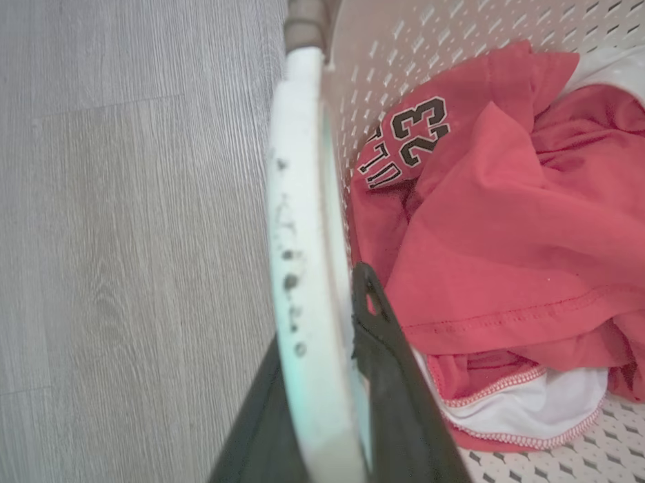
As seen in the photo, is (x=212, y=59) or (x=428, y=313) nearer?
(x=428, y=313)

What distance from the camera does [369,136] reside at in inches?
6.95

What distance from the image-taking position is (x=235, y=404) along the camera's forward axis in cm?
37.4

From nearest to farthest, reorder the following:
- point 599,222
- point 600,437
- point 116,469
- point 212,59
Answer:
point 599,222
point 600,437
point 116,469
point 212,59

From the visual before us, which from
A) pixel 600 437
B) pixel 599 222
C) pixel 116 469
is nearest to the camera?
pixel 599 222

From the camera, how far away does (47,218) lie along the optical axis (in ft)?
1.32

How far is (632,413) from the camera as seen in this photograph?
158 millimetres

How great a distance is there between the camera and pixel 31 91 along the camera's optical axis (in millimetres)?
420

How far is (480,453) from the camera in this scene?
156 millimetres

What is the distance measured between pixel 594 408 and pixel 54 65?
620 millimetres

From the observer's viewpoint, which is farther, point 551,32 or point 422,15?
point 551,32

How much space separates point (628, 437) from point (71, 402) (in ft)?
1.59

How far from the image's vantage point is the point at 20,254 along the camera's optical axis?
39.8 centimetres

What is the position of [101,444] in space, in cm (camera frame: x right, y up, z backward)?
(-23.6, -21.7, -37.5)

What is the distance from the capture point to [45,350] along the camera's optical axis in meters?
0.39

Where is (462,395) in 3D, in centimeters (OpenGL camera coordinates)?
(6.5, -7.2, -15.4)

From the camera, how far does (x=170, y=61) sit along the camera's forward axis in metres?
0.42

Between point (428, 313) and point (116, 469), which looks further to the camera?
point (116, 469)

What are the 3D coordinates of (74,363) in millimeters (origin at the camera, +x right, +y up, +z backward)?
(-269, -133, -382)

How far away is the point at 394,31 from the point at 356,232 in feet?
0.31

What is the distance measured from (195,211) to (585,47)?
37.7cm

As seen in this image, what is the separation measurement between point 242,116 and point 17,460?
0.46m

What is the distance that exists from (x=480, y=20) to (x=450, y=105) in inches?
1.54
